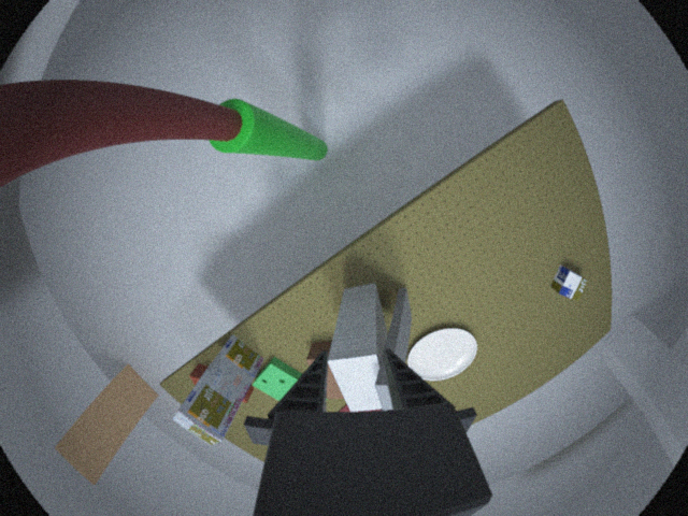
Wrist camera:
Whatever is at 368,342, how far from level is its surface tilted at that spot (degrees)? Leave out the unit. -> 90
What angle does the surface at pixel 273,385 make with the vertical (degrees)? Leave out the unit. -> 90
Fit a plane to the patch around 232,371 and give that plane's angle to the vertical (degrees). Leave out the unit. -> 0
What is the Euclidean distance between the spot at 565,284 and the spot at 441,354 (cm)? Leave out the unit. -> 29
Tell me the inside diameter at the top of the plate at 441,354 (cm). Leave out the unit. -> 14
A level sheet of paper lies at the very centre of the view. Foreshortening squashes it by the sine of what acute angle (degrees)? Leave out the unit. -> 68
